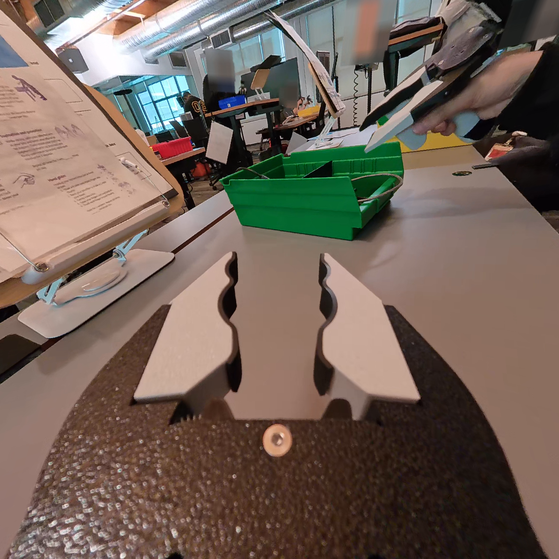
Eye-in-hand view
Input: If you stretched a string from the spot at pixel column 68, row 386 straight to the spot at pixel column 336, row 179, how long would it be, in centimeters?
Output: About 40.0 centimeters apart.
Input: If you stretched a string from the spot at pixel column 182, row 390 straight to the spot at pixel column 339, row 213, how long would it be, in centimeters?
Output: About 34.3 centimeters apart.
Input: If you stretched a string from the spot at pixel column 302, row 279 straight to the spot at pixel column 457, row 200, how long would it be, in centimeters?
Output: About 33.8 centimeters apart.
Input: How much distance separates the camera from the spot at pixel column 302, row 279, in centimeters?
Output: Estimated at 32.2 centimeters.
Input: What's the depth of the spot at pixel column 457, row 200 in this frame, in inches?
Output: 16.6 inches, roughly.
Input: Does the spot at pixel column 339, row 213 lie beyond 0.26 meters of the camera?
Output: yes
